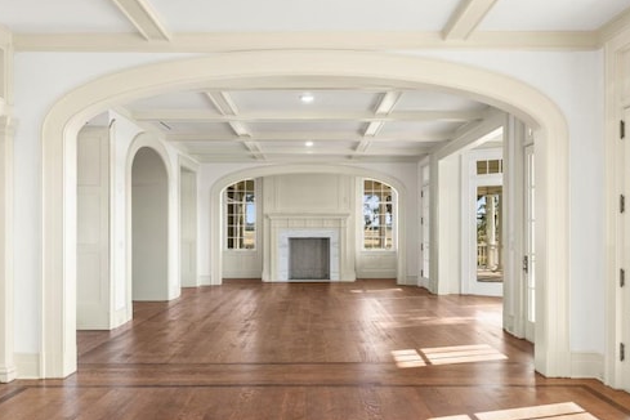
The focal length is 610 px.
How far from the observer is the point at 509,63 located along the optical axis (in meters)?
5.18

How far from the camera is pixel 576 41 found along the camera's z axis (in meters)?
5.08

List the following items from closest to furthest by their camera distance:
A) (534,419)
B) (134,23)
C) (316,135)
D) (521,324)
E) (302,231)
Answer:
(534,419), (134,23), (521,324), (316,135), (302,231)

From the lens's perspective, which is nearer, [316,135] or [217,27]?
[217,27]

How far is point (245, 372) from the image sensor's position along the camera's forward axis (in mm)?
5416

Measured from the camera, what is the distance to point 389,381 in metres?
5.04

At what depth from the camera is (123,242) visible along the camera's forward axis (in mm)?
8646

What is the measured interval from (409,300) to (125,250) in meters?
4.96

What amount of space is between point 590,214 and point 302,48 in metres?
2.83

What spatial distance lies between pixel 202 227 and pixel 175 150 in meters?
2.83

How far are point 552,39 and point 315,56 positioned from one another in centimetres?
202

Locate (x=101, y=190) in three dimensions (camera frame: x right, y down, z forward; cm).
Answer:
(-276, -26, 801)

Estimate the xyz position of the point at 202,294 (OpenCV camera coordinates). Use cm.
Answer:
(-220, 167, 1204)

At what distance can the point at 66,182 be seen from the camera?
17.6 feet

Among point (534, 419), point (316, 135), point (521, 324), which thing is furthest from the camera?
point (316, 135)

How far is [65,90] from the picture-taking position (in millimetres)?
5371

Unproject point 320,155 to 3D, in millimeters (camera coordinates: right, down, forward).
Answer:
(116, -1168, 12987)

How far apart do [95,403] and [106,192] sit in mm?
4011

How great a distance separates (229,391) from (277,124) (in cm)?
562

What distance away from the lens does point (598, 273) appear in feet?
16.5

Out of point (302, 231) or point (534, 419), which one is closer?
point (534, 419)

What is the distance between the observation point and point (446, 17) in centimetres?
477
